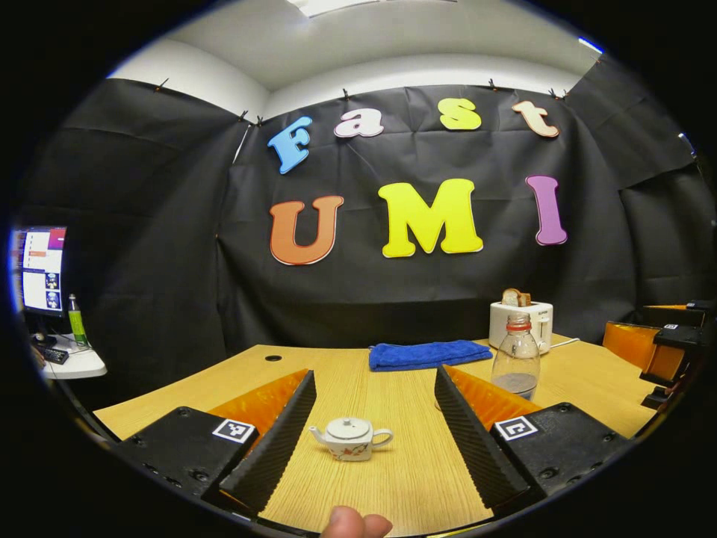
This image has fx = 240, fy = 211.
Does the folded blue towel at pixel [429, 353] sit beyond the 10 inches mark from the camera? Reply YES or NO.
YES

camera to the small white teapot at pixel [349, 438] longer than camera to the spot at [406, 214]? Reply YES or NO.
NO

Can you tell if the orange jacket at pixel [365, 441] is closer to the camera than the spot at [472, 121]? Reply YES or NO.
can't see any orange jacket

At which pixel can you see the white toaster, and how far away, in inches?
[501, 325], 23 inches

